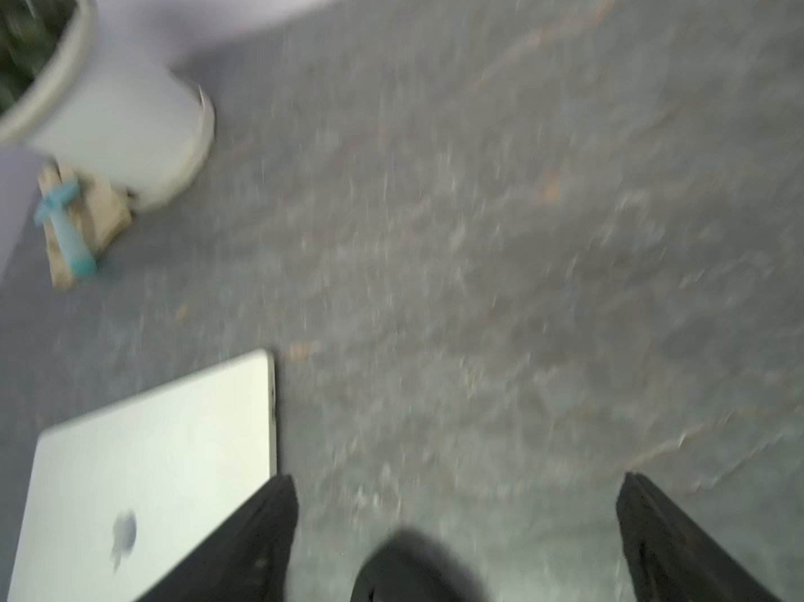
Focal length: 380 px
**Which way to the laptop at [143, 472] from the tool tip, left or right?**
Left.

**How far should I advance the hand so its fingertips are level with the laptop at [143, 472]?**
0.17 metres.

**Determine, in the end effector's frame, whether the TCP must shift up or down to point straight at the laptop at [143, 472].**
Down.

